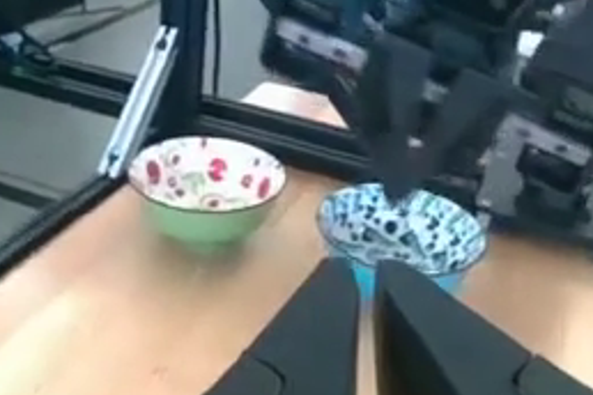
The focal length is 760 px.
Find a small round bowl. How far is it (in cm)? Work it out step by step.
Location: (208, 182)
Opposite edges: (139, 191), (281, 191)
Size in the image = 281 - 139 = 142 px
Real size ≈ 12.3 cm
Distance = focal length × real size / size in the image = 760 × 12.3 / 142 = 65.8 cm
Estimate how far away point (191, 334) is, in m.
0.547
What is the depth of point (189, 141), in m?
0.705
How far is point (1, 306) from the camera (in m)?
0.548
